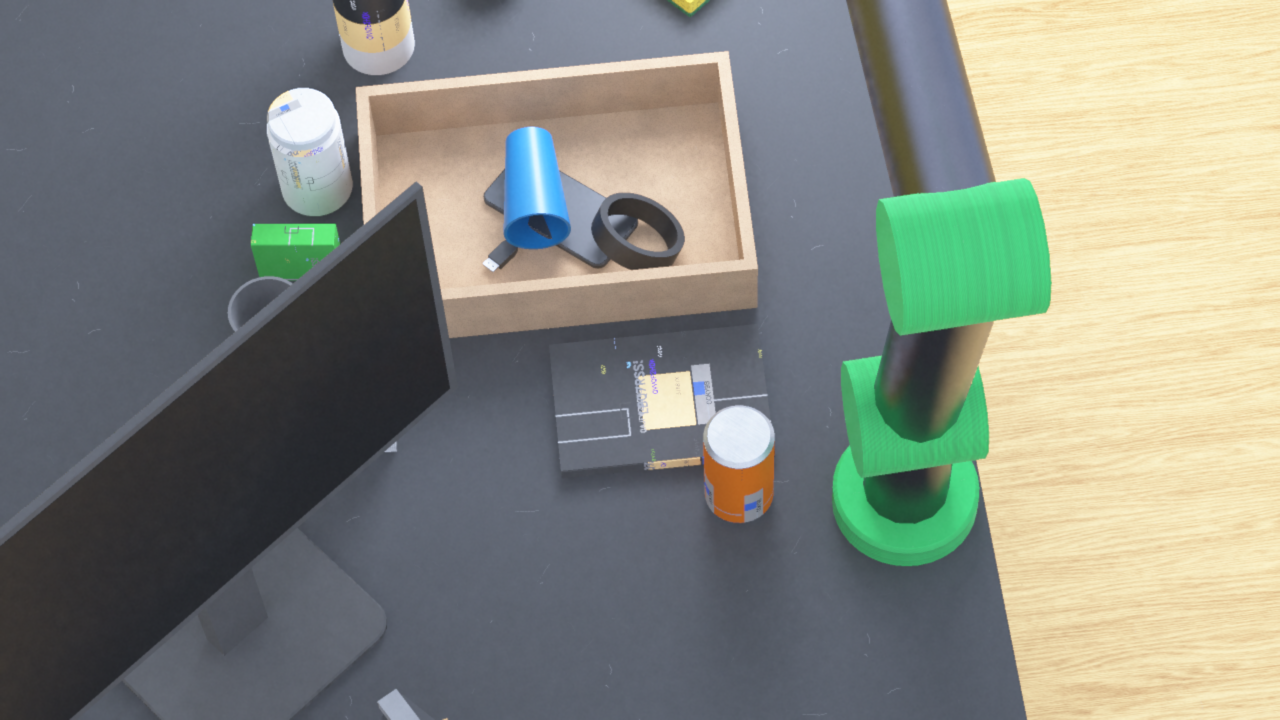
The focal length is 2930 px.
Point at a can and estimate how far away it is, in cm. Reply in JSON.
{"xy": [739, 464], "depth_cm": 269.7}
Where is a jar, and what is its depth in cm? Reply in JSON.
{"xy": [309, 152], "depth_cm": 288.5}
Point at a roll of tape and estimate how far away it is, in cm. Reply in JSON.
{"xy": [645, 214], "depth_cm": 295.4}
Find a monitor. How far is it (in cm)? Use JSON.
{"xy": [230, 503], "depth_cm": 252.7}
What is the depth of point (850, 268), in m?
2.938
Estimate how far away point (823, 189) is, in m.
2.985
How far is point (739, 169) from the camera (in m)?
2.911
